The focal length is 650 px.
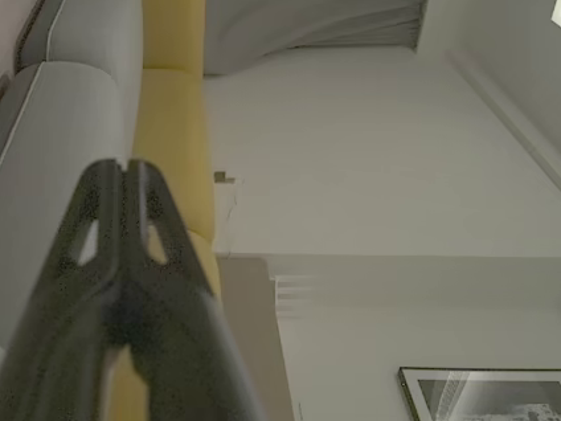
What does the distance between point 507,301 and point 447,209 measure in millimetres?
434

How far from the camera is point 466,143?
3535 mm

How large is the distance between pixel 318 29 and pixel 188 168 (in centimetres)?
195.2

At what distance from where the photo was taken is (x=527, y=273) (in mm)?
2961

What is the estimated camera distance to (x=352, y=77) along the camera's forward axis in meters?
4.032

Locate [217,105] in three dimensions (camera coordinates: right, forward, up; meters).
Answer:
(-0.342, 3.543, 0.577)

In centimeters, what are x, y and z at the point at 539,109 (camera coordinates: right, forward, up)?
(132.7, 367.5, 54.7)

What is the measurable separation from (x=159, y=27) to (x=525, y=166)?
1.899m

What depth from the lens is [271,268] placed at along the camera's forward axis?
8.853ft

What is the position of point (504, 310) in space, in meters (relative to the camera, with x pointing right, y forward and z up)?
(0.915, 3.071, -0.400)

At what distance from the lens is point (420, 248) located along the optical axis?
2834 mm

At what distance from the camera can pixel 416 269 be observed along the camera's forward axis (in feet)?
9.344

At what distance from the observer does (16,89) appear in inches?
64.13

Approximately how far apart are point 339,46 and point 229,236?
1965 mm

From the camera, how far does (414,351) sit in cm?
281.8

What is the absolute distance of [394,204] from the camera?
3.043 meters
